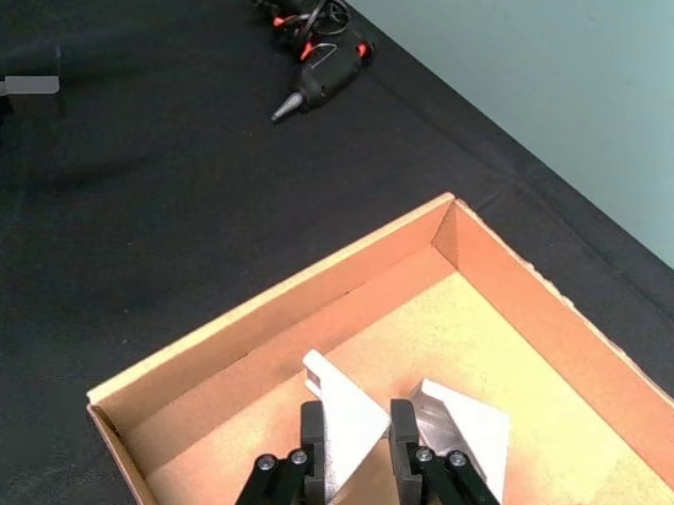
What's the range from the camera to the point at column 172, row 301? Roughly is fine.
Approx. 24 cm
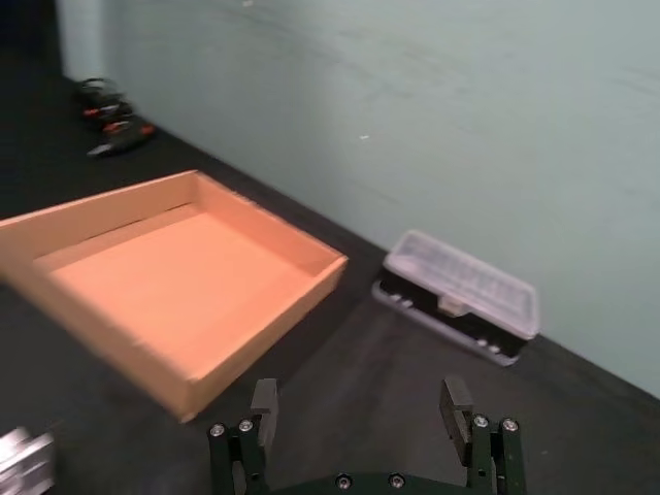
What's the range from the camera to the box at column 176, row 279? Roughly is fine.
Approx. 35 cm
